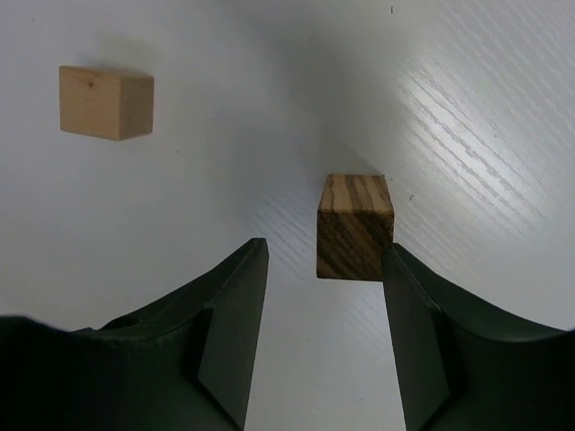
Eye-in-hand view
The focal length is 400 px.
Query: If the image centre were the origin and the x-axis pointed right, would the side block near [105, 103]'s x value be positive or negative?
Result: Negative
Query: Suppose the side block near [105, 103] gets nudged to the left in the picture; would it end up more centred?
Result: No
